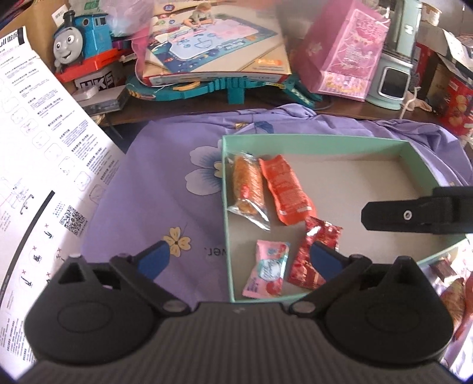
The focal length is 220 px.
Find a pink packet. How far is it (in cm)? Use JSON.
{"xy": [266, 268], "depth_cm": 23.5}
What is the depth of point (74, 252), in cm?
29.5
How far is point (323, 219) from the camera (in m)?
0.294
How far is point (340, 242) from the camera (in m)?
0.269
